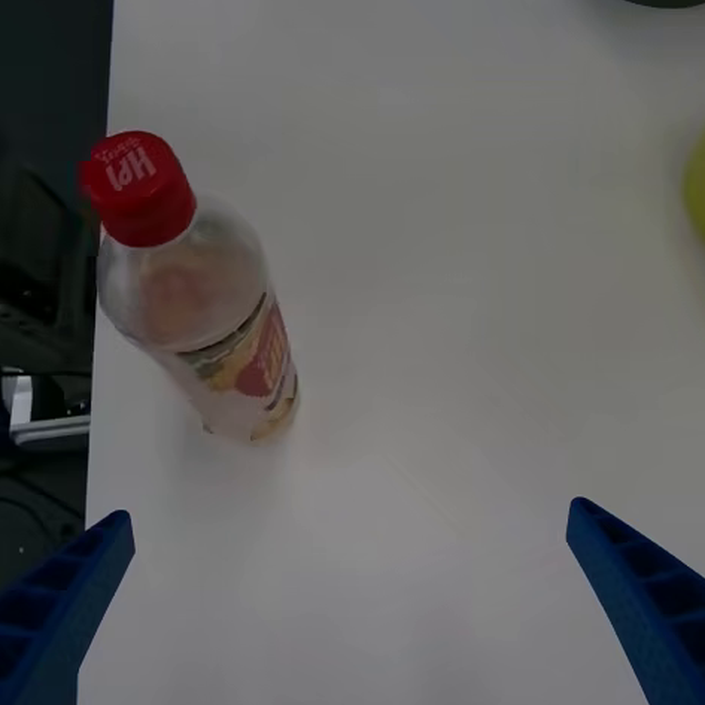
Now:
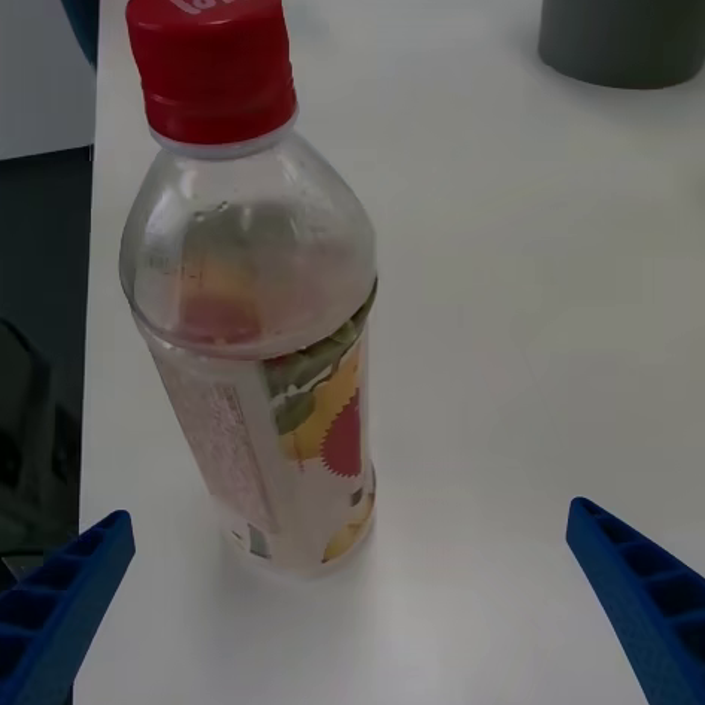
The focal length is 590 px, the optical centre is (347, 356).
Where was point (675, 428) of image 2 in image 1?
[545, 370]
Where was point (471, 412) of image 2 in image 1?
[389, 336]
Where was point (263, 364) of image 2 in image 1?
[181, 352]
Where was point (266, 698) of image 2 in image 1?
[204, 517]
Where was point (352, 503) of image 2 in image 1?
[267, 409]
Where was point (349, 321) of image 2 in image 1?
[235, 330]
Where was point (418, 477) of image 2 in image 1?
[335, 384]
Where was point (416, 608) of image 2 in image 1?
[312, 476]
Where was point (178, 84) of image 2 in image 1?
[113, 221]
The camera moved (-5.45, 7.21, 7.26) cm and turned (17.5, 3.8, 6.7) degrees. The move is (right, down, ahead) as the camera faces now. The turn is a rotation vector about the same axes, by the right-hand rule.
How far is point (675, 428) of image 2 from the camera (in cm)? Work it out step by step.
Match in image 1: (545, 370)
Lens distortion: small
Corrected for the turn = (545, 370) rotated by (-17.5, -3.8, -6.7) degrees = (522, 533)
Shift in x = 522 - 675 = -153 px
Pixels from centre = 522 - 347 = 175 px
Depth = (focal length * move right - pixels from centre * move ahead) / shift = (590 * (-5.45) - 175 * 7.26) / (-153) = (-3215.5 - 1270.5) / (-153) = -4486 / (-153) = 29.3 cm
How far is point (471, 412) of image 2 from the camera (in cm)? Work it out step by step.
Match in image 1: (389, 336)
Lens distortion: small
Corrected for the turn = (389, 336) rotated by (-17.5, -3.8, -6.7) degrees = (359, 517)
Shift in x = 359 - 471 = -112 px
Pixels from centre = 359 - 347 = 12 px
Depth = (focal length * move right - pixels from centre * move ahead) / shift = (590 * (-5.45) - 12 * 7.26) / (-112) = (-3215.5 - 87.12) / (-112) = -3302.62 / (-112) = 29.5 cm
